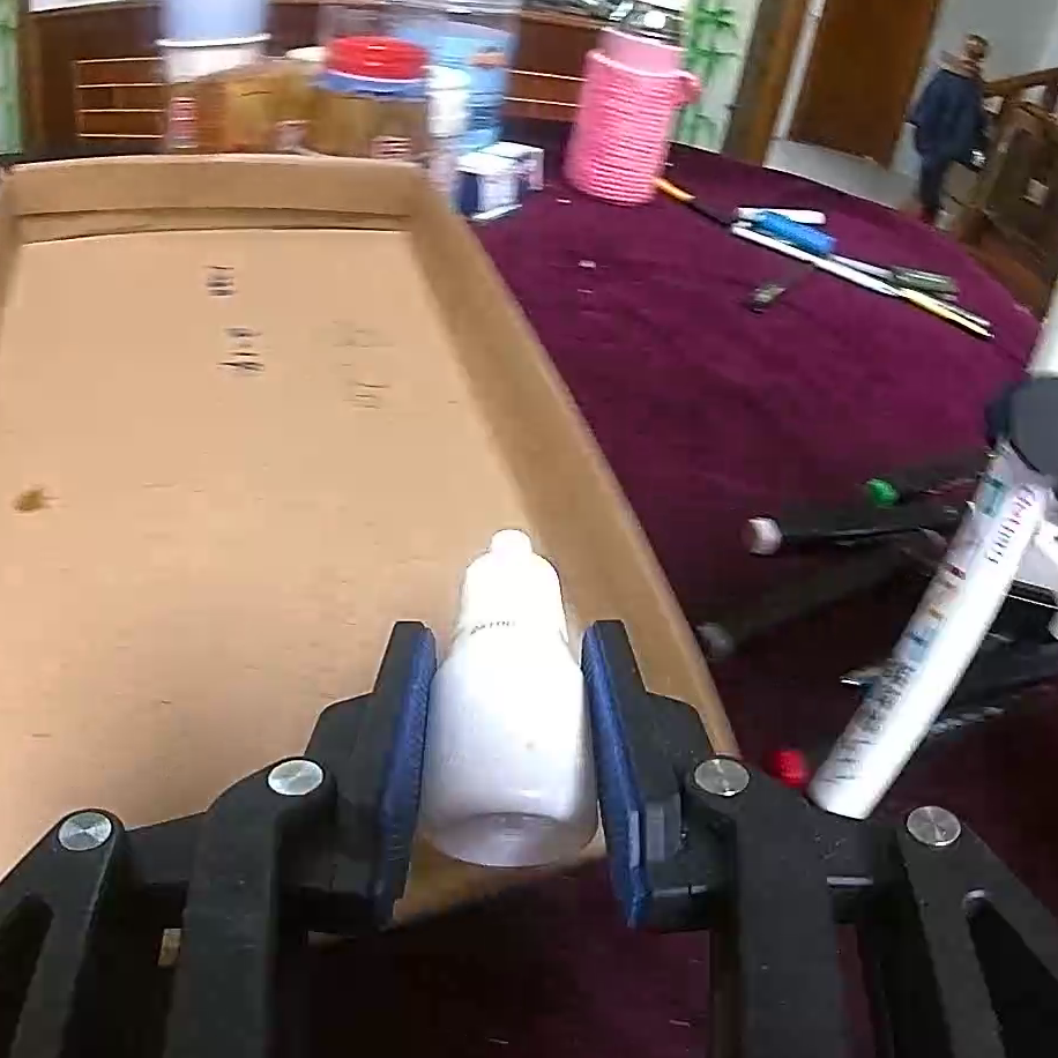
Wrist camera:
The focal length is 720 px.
Input: Can the hand, opened 5 cm, get around the small white dropper bottle at pixel (507, 715)?
Output: Yep.
Input: How far away from the viewer does the marker sit?
Output: 12.1 cm.
Input: Which is the more distant of the small white dropper bottle at pixel (507, 715) and the shallow cardboard tray?
Output: The shallow cardboard tray.
Input: From the camera, how far is the pink bottle at pixel (628, 126)?
Output: 51.9 cm.
